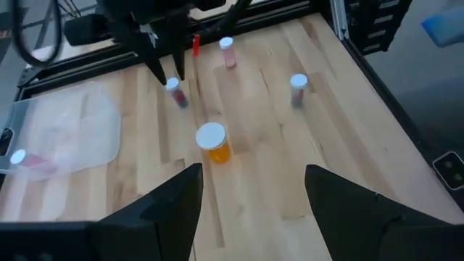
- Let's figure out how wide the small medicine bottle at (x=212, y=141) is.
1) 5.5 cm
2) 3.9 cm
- 2)
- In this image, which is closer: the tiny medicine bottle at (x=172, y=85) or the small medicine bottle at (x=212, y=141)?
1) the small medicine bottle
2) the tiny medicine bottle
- 1)
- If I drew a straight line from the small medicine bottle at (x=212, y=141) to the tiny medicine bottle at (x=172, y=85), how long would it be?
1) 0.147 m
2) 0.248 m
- 1)
